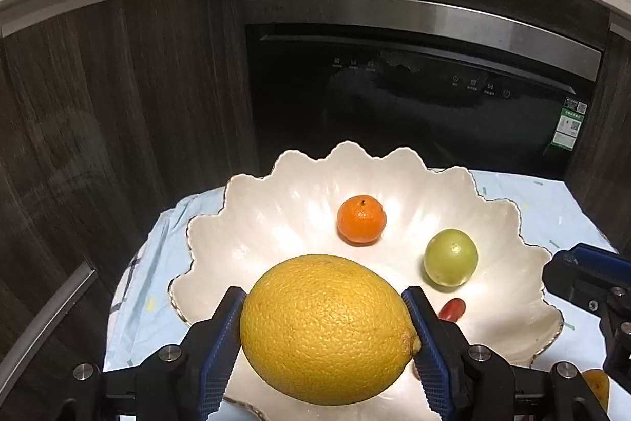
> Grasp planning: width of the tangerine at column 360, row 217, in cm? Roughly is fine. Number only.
5
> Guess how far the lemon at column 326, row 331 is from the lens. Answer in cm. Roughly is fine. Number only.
8
